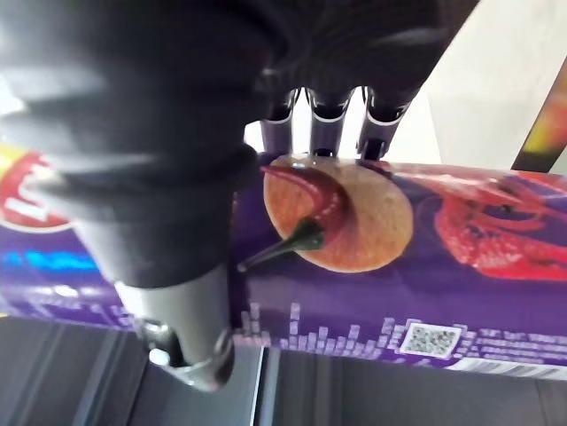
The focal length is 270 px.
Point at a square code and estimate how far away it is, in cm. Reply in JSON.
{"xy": [431, 339], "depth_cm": 8.3}
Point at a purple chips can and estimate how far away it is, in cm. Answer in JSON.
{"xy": [495, 294], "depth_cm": 8.0}
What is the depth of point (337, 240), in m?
0.086
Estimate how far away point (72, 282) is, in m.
0.084
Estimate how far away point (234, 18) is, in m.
0.042
